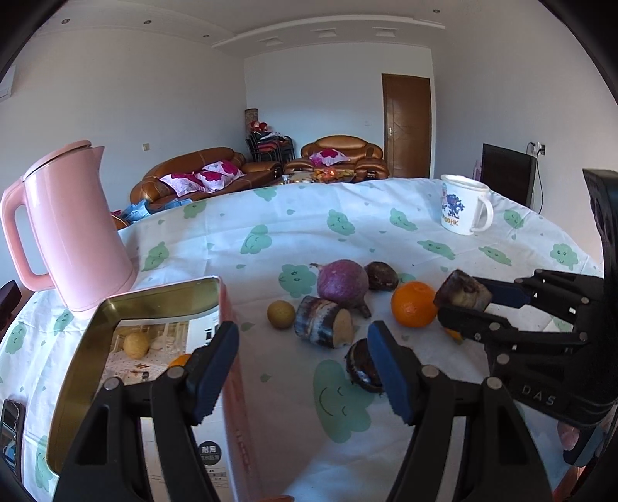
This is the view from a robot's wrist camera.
Q: Tell me the distance between the camera and pixel <359, 413>.
A: Approximately 0.137 metres.
Q: Tell me the distance between the camera and pixel <313, 110>.
A: Approximately 3.638 metres.
Q: Tell me the distance between the camera and pixel <108, 311>.
A: Approximately 0.190 metres.
Q: Tell me the distance between the camera and pixel <316, 418>.
A: Approximately 0.137 metres.
Q: Tell me the distance between the camera and pixel <200, 258>.
A: Approximately 0.340 metres.
Q: Tell me the distance between the camera and pixel <374, 104>.
A: Approximately 3.324 metres.
Q: Could you work out the distance between pixel <229, 100> and pixel <316, 418>?
A: Approximately 4.597 metres.
Q: need distance pixel <374, 104> to pixel <200, 258>
A: Approximately 4.338 metres.
